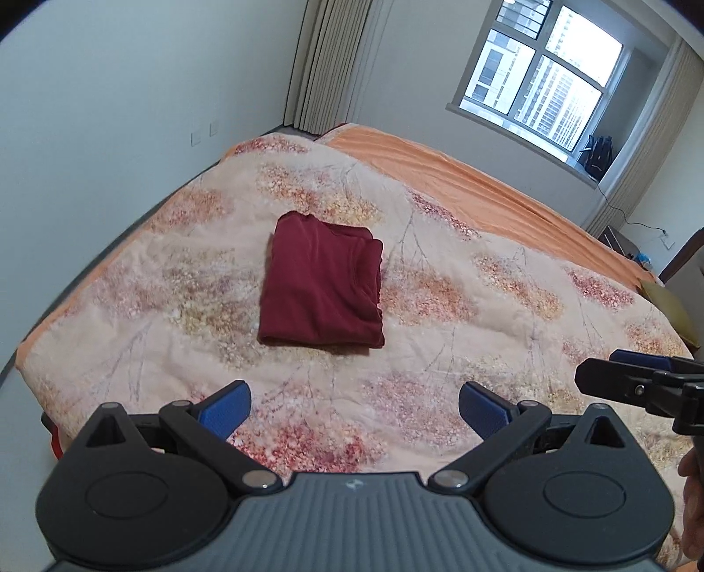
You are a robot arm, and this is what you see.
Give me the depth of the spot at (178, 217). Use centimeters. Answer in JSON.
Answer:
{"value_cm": 60.1}
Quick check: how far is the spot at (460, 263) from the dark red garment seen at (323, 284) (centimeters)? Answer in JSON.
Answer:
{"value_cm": 35.2}
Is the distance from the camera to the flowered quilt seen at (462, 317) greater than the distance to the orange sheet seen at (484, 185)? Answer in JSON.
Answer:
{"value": false}
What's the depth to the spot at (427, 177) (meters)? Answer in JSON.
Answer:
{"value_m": 1.282}
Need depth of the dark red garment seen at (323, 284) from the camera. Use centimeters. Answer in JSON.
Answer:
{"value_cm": 55.0}
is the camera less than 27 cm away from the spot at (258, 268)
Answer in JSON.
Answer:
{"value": false}
